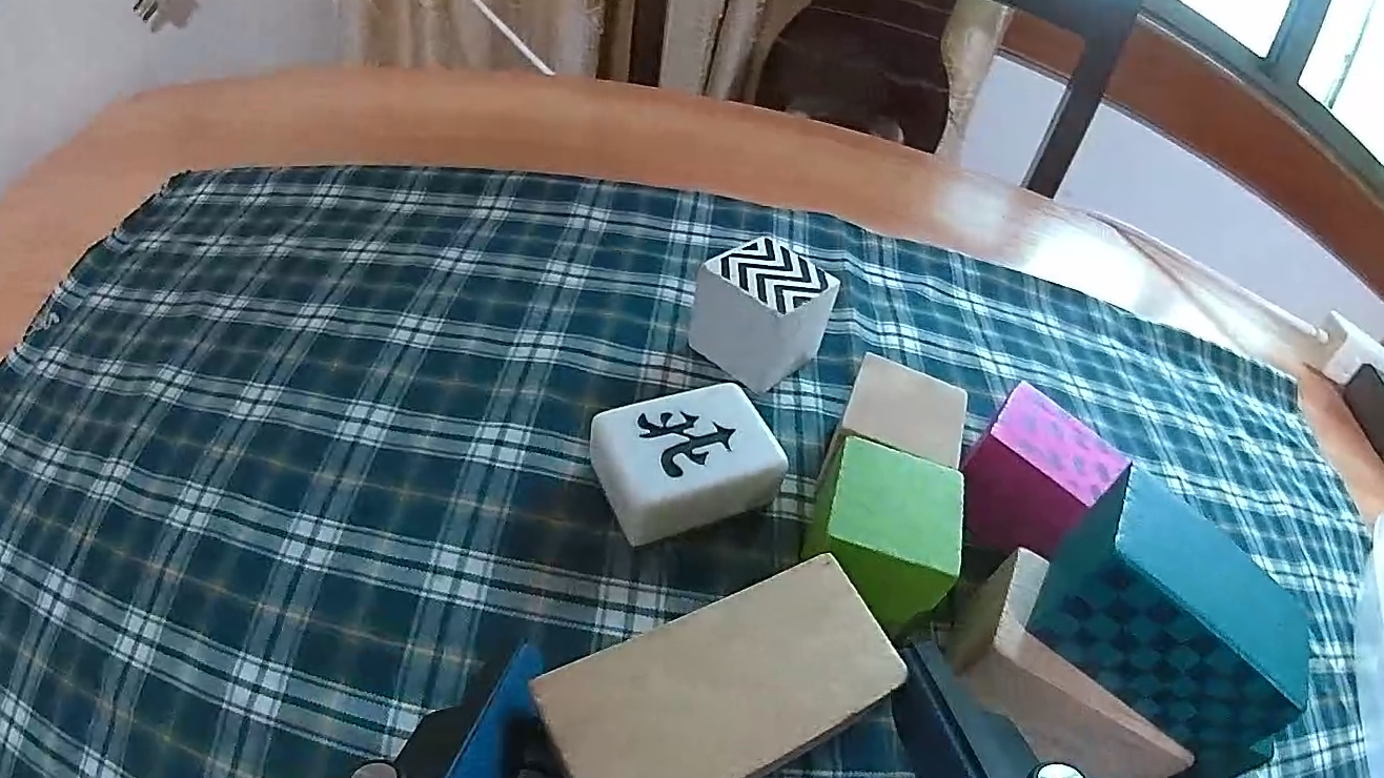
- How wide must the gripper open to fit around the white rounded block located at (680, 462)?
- Looks like 42 millimeters.
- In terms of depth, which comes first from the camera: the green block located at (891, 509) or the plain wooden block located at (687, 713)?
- That's the plain wooden block.
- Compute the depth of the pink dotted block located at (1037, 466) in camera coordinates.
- Looks like 146 millimeters.
